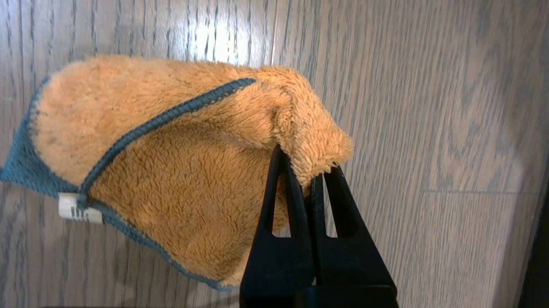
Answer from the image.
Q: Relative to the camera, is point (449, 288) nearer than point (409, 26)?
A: no
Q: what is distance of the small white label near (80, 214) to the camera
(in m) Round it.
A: 0.15 meters
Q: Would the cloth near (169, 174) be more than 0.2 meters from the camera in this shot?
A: no
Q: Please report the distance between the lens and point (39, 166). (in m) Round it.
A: 0.15 meters
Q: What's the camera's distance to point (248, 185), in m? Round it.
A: 0.16 meters
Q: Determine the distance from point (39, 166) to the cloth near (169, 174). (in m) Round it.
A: 0.07 meters
